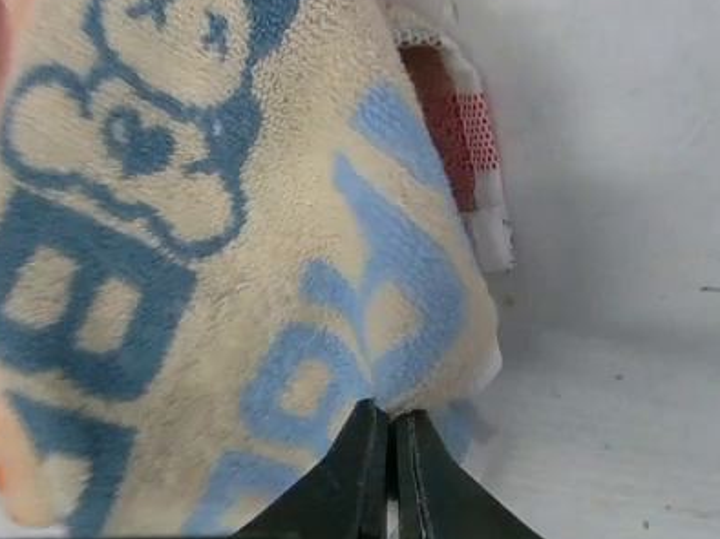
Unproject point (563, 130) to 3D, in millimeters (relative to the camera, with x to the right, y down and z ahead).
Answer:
(42, -29, 150)

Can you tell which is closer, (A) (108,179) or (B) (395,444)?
(B) (395,444)

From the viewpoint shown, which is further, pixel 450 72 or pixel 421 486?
pixel 450 72

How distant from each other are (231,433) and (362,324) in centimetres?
5.0

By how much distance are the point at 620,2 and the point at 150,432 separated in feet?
0.452

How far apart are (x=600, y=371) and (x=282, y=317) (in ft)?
0.243

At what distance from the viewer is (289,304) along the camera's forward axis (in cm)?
15.4

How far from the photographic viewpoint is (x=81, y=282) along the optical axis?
16.3 cm

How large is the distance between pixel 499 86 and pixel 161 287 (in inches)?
3.33

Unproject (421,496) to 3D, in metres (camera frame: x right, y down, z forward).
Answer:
(0.008, 0.029, 0.091)

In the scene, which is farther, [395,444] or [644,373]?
[644,373]

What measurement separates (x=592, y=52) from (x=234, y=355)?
9.8cm

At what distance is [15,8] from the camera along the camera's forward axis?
0.193 meters

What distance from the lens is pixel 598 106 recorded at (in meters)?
0.145

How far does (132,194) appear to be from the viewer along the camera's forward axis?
15.7 cm

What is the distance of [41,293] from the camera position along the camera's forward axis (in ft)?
0.535

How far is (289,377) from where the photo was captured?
0.522 feet

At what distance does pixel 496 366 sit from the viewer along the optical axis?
0.144m

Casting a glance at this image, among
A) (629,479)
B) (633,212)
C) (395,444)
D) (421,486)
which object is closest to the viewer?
(421,486)

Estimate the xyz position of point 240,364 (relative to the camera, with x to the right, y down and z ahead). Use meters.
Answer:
(-0.027, 0.022, 0.162)

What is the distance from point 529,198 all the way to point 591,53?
0.105 feet

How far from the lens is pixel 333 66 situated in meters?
0.136

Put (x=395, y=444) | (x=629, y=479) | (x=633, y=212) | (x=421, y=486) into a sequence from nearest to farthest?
(x=421, y=486), (x=395, y=444), (x=633, y=212), (x=629, y=479)
